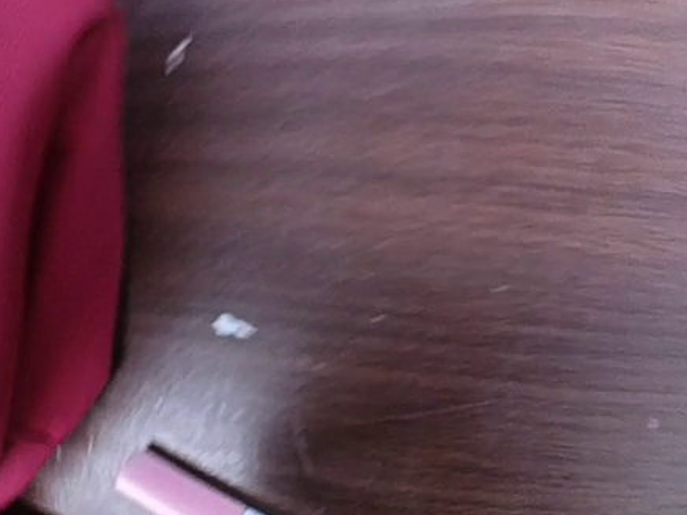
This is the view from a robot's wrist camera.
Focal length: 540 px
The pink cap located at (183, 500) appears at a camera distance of 114 mm.
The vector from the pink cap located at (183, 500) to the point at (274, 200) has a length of 74 mm.
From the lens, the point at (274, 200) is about 118 mm away.
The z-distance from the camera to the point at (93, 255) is 105 mm.
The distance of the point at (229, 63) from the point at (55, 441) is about 98 mm.
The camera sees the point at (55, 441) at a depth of 106 mm.
